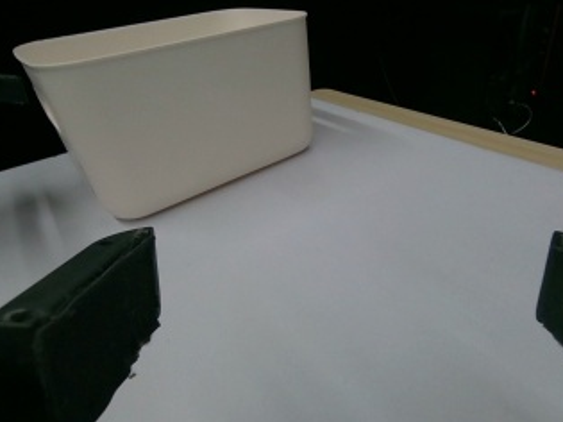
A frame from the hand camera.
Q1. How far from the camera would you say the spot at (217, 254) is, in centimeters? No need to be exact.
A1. That's 32 centimeters.

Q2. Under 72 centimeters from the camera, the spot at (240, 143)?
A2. yes

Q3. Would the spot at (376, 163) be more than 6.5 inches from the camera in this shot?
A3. yes

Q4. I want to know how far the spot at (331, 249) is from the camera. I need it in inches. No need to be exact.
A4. It's roughly 12 inches from the lens.

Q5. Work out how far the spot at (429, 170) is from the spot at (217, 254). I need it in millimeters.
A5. I get 225 millimeters.

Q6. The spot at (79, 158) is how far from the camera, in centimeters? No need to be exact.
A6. 34 centimeters, roughly.

